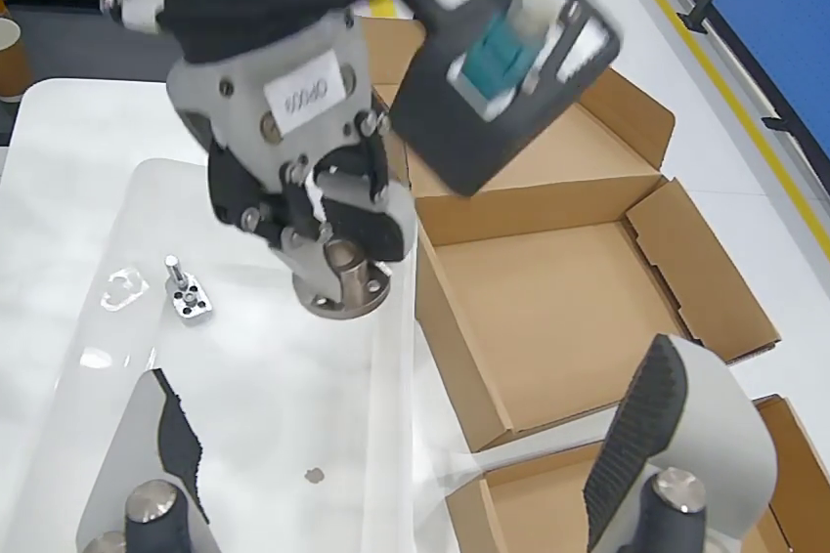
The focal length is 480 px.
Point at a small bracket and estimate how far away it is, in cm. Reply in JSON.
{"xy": [188, 299], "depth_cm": 36.3}
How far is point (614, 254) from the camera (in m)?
0.541
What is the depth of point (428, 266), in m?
0.403
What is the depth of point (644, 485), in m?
0.079
